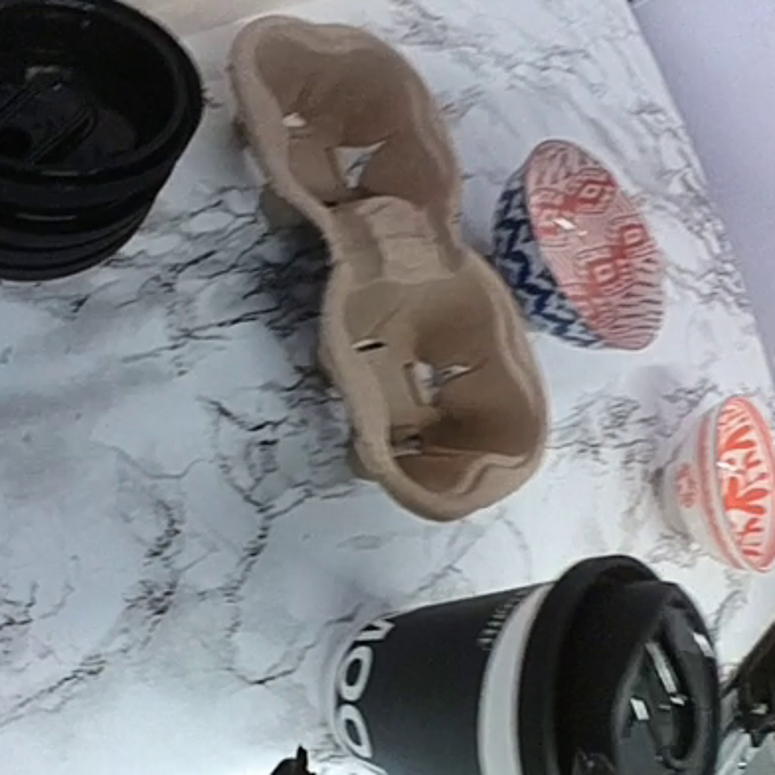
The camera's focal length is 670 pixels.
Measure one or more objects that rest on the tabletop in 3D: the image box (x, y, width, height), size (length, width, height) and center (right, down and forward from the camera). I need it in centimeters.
1. brown cardboard cup holder: [229, 16, 319, 504], [20.8, 10.2, 4.5], [-0.9, -5.2, 26.6] cm

